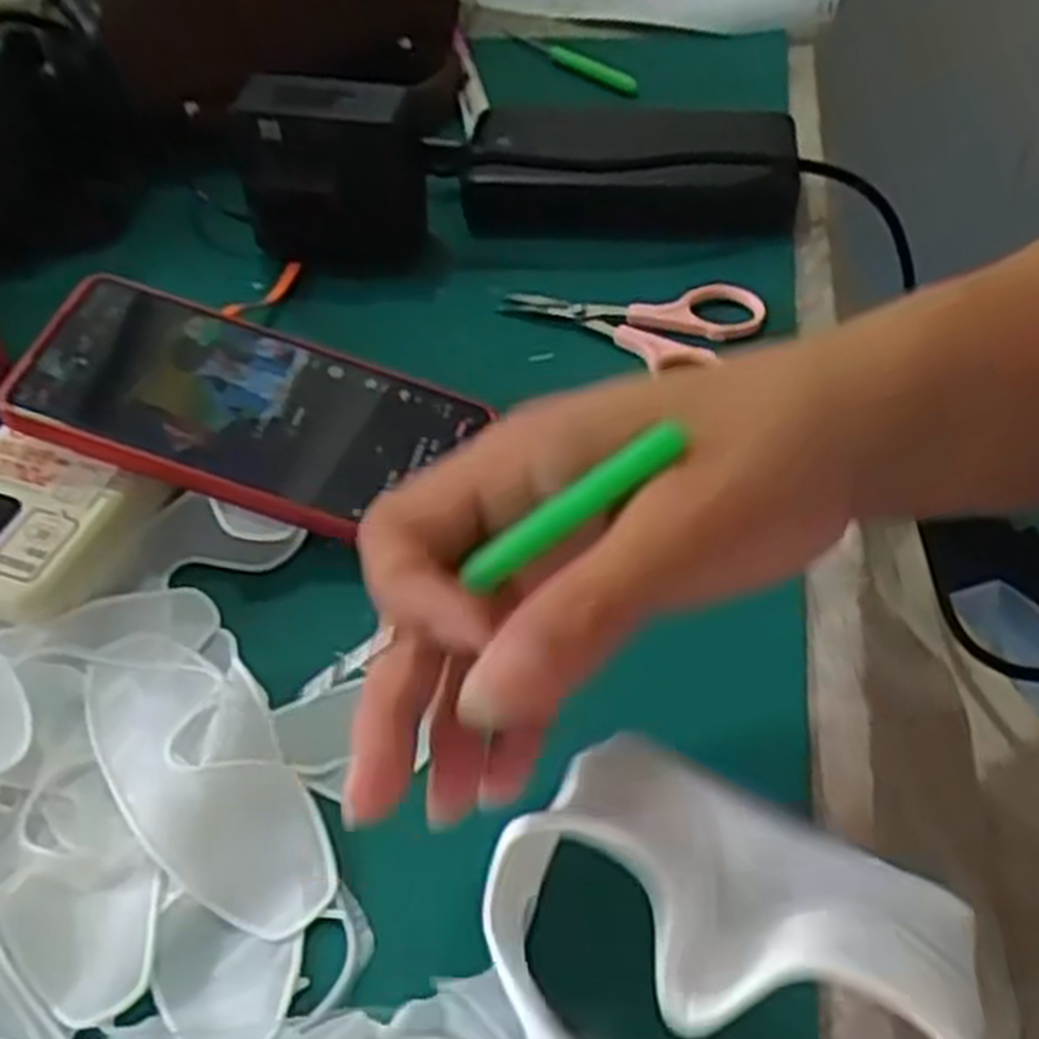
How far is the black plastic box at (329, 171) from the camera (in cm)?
47.8
